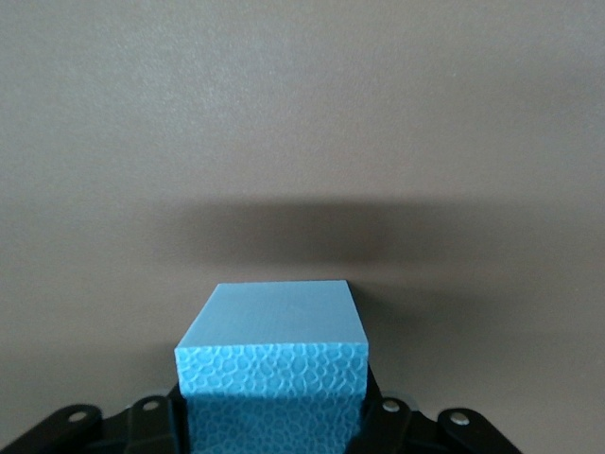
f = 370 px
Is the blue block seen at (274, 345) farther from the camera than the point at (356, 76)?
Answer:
no
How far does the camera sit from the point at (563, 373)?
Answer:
19.0 centimetres
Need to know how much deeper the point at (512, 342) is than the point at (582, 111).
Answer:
2.4 centimetres
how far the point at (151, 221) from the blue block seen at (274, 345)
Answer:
8.3 centimetres
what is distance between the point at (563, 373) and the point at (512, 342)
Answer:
3.6 centimetres
